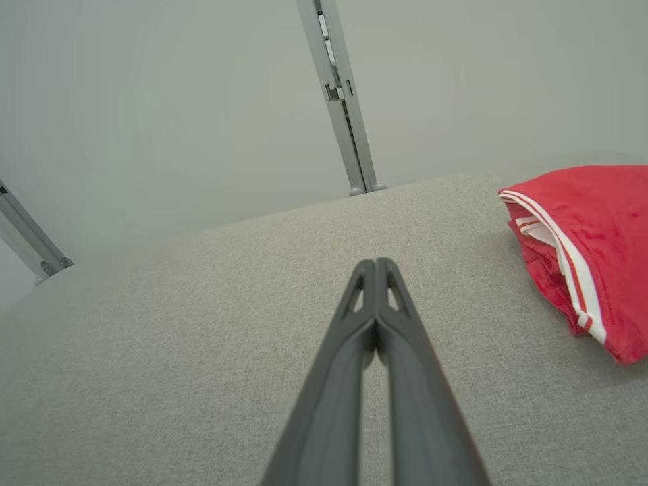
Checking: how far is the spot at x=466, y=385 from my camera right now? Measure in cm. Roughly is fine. about 23 centimetres
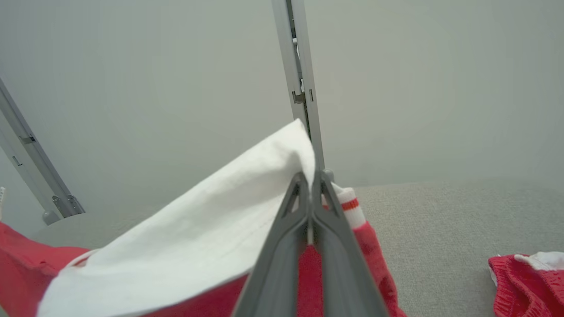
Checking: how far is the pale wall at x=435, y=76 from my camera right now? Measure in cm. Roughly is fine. about 64 centimetres
